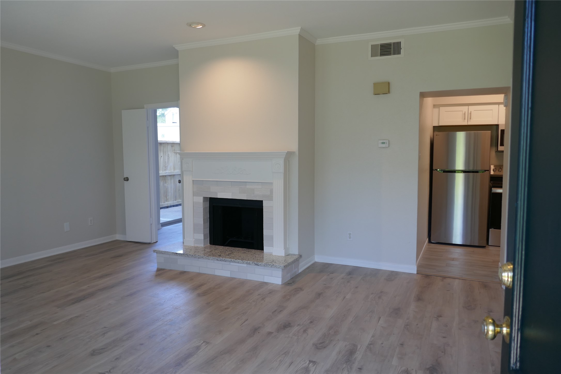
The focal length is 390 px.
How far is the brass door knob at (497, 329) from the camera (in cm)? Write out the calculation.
Opposite edges: (482, 329), (510, 329)
Real size: about 7.0 cm
Size in the image = 510 - 482 = 28 px
Depth = focal length * real size / size in the image = 390 * 7.0 / 28 = 97.5 cm
